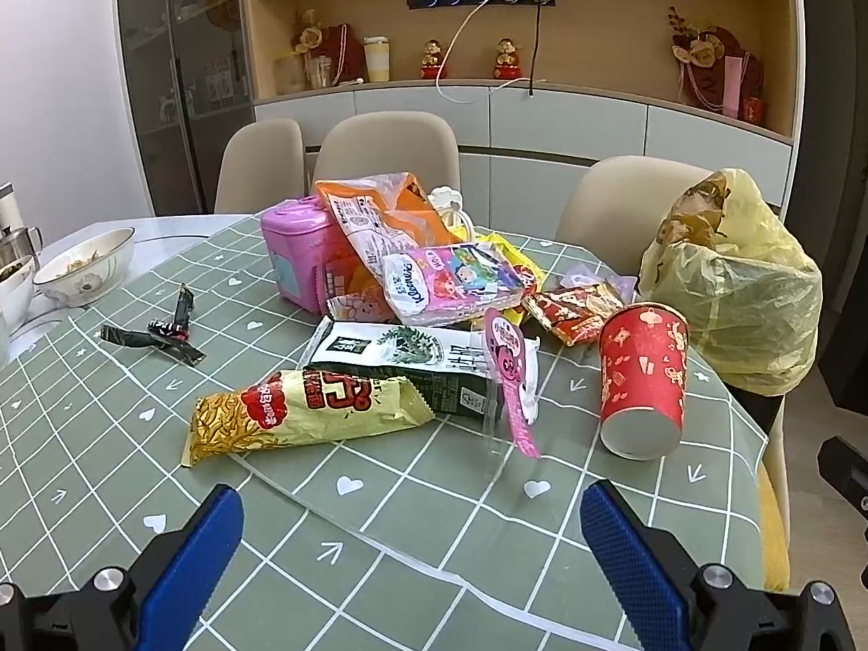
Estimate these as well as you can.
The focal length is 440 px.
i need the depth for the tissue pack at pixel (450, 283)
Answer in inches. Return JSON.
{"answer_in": 13.2}
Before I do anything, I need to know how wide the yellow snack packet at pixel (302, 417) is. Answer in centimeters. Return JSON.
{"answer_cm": 4.7}
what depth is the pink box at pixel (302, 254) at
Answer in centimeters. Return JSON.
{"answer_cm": 35.6}
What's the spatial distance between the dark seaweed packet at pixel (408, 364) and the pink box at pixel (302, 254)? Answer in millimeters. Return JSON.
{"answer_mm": 155}
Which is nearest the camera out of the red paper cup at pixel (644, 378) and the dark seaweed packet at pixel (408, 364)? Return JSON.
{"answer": "red paper cup"}
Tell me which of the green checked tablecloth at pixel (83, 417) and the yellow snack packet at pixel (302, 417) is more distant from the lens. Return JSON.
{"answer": "green checked tablecloth"}
